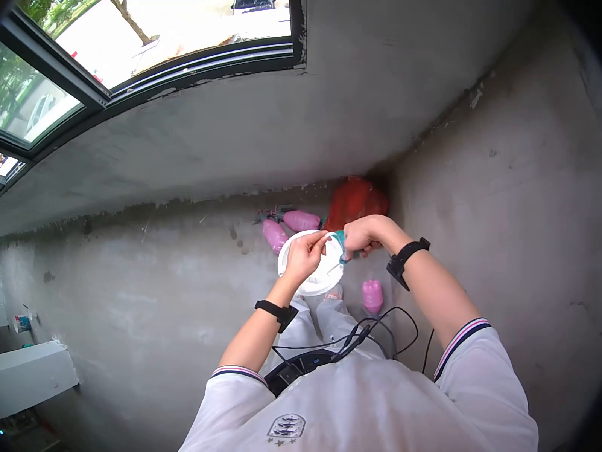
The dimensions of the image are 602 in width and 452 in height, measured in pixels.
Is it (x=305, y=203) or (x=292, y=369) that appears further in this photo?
(x=305, y=203)

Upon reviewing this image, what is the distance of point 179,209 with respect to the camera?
161.5 cm

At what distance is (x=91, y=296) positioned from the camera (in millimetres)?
1654

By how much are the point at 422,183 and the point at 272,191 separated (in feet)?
3.301

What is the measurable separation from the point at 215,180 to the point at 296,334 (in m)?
1.005

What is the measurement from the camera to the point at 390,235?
0.378 metres

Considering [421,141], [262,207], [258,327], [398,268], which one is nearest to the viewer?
[398,268]

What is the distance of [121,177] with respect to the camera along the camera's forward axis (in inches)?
39.00

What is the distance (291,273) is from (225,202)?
50.03 inches

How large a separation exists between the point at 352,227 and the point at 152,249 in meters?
1.754

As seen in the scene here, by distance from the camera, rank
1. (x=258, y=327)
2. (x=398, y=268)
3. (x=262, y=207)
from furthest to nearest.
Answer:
(x=262, y=207) > (x=258, y=327) > (x=398, y=268)

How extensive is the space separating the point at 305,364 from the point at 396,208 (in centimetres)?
107.7

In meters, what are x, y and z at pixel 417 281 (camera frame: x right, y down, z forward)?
(0.180, 0.085, 0.316)

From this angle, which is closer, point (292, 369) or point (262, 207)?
point (292, 369)

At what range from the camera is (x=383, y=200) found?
135.9cm

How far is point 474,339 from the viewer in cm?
20.5

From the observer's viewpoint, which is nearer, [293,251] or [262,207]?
[293,251]

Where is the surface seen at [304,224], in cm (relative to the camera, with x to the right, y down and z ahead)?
(2.4, -1.0, 142.2)

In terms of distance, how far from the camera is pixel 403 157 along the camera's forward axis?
1077mm

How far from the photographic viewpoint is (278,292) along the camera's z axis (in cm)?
46.1

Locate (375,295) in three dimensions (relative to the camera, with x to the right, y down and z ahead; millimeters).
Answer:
(480, 437, 1368)

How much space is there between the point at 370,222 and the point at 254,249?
1.216 m

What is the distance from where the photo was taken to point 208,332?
152.6 cm
